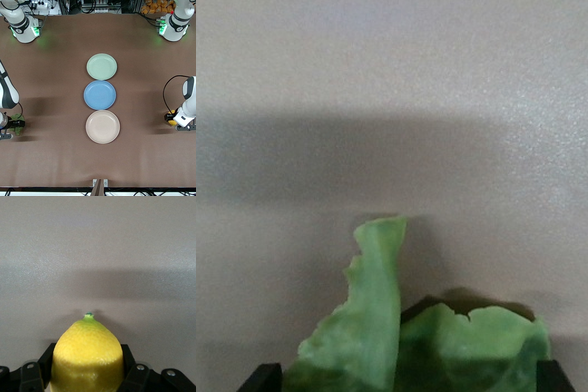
Distance from the fingertips to the lettuce at <426, 388>: 2 centimetres.
